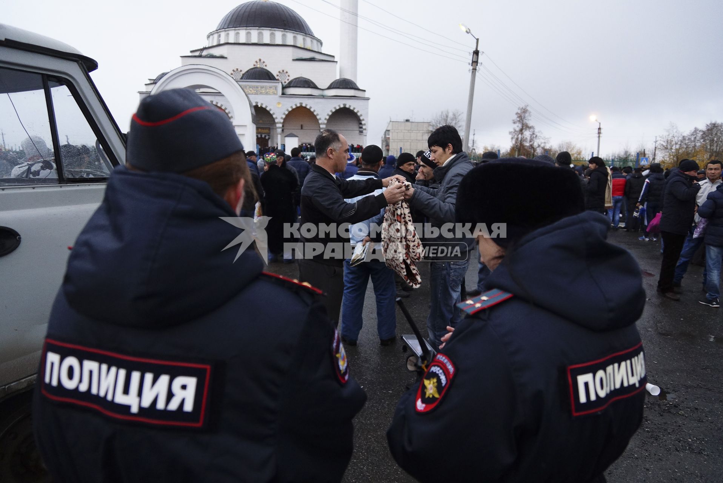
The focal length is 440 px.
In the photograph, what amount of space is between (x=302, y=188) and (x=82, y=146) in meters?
1.71

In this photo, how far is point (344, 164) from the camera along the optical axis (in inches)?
154

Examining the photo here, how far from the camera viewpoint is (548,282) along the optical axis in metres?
1.14

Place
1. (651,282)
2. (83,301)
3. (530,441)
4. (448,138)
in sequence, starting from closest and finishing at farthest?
(83,301), (530,441), (448,138), (651,282)

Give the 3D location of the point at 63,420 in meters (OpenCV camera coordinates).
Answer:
(-0.71, 0.43, 1.05)

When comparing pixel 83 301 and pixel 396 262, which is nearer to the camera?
pixel 83 301

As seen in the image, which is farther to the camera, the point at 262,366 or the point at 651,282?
the point at 651,282

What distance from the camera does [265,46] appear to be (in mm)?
47406

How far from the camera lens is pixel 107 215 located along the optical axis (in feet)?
3.34

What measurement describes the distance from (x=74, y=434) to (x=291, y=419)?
1.66 feet

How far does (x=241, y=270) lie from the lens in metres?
0.99

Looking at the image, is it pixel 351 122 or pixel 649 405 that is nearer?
pixel 649 405

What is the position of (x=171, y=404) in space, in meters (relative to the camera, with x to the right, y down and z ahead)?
(-0.42, 0.36, 0.97)

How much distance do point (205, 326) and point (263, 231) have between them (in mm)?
7336

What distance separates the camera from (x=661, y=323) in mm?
5473

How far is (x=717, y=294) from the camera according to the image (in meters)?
6.00

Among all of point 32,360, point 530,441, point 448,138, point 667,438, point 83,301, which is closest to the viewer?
point 83,301

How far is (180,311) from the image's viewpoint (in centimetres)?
92

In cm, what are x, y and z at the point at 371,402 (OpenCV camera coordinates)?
(8, 130, 354)

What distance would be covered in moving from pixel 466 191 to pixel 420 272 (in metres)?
6.56

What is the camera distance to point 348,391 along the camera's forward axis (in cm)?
119

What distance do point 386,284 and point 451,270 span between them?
77cm

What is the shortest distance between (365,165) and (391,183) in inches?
47.7
